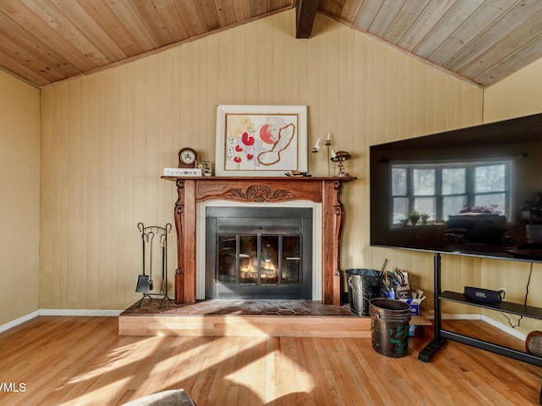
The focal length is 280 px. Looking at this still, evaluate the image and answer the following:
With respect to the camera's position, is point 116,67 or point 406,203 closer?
point 406,203

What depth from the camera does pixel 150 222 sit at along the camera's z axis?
300 cm

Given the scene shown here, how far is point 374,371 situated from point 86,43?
12.1 ft

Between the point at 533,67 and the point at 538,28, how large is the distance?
437 mm

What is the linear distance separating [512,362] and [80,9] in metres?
4.35

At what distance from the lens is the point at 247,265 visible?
119 inches

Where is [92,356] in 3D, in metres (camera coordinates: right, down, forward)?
(-1.41, 1.21, 2.17)

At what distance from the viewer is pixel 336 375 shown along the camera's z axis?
1.99m

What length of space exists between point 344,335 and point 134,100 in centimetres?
318

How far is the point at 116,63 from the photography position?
296 cm

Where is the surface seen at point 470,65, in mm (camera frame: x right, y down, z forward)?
(1970, -1369, 2846)

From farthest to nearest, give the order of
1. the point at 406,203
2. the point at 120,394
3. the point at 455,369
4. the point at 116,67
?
the point at 116,67 → the point at 406,203 → the point at 455,369 → the point at 120,394

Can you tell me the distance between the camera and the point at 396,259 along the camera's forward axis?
10.1ft

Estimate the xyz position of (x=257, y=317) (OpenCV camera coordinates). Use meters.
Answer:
(-0.12, 1.05, 2.57)

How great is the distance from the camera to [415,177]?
2.46 metres

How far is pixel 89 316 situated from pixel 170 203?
58.5 inches

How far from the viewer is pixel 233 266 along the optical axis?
3.01 m

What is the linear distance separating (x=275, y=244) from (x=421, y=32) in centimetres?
250

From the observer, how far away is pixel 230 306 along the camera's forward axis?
2771 millimetres

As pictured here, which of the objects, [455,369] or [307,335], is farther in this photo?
[307,335]

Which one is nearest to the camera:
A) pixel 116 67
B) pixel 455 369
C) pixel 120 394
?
pixel 120 394

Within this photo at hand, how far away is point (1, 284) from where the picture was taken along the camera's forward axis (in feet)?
8.29

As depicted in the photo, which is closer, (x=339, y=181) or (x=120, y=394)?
(x=120, y=394)
